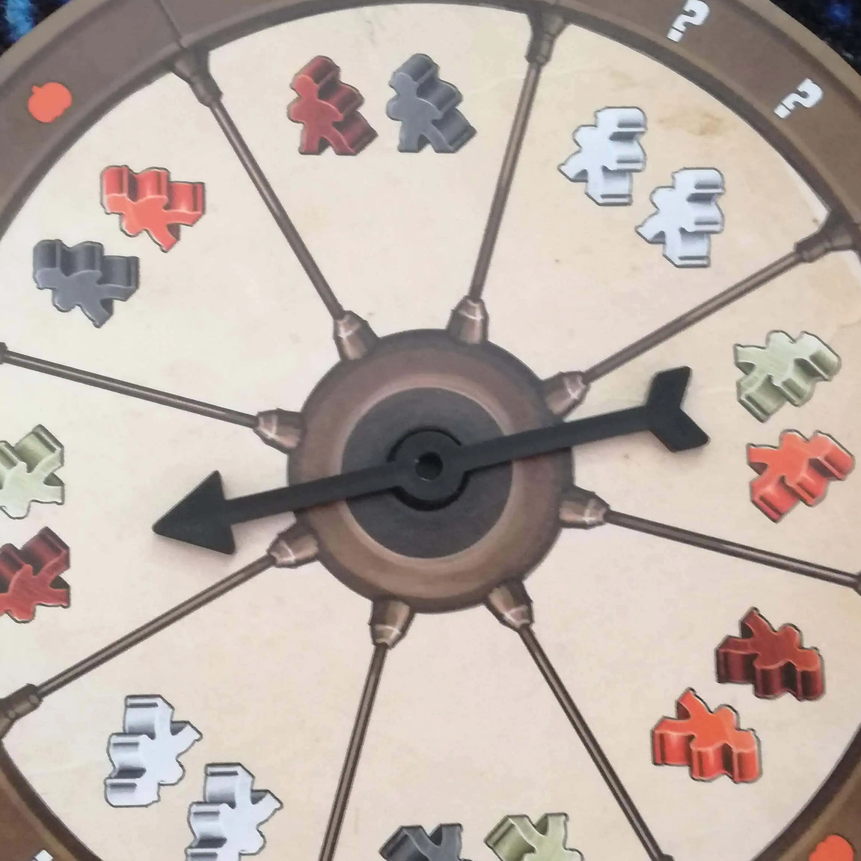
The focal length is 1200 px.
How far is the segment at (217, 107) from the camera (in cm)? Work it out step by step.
Endpoints: (176, 61), (547, 61)
Real size ≈ 6.7 cm
Apparent size = 547 − 176 = 371 px
Depth = focal length × real size ÷ apparent size = 1200 × 6.7 ÷ 371 = 21.7 cm
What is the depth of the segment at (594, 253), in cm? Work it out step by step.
Endpoints: (719, 100), (533, 369)
Real size ≈ 5.9 cm
Apparent size = √((719 − 533)² + (369 − 100)²) = 327 px
Depth = focal length × real size ÷ apparent size = 1200 × 5.9 ÷ 327 = 21.7 cm
